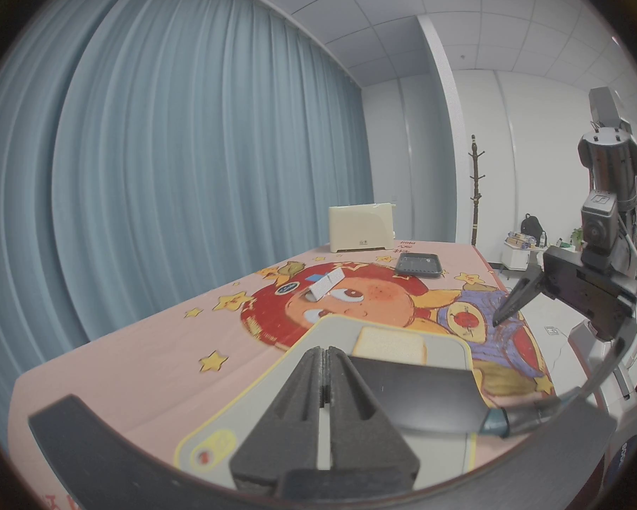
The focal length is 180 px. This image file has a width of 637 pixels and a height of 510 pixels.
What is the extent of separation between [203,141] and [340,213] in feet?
2.648

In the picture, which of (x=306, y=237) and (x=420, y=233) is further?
(x=420, y=233)

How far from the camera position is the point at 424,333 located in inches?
7.86

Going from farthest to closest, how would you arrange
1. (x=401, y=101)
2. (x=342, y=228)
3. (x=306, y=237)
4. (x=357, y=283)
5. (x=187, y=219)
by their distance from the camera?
(x=401, y=101), (x=306, y=237), (x=187, y=219), (x=342, y=228), (x=357, y=283)

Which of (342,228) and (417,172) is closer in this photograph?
(342,228)

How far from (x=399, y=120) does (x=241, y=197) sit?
266.3 cm

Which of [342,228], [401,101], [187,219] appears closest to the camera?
[342,228]

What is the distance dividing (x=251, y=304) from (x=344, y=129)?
2.325 m

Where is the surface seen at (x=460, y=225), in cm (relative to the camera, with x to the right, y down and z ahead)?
(124.2, -25.7, 135.4)

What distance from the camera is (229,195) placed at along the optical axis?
0.894m

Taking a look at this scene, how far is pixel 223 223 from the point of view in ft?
3.015

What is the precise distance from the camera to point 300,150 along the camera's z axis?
1352 mm

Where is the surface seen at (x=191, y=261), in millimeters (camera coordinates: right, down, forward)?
(-620, 33, 785)

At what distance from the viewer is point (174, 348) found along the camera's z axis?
0.201 m

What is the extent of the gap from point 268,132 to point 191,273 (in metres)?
1.005

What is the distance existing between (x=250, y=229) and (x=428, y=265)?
98.1 centimetres

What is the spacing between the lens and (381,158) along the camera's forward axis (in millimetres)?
2556

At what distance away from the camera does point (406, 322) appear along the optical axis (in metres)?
0.235

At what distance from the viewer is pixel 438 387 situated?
12.1cm

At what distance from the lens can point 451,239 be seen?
1.540 meters

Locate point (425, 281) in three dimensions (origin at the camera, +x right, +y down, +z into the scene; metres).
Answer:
(0.225, 0.055, 0.351)

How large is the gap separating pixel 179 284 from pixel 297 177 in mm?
1083
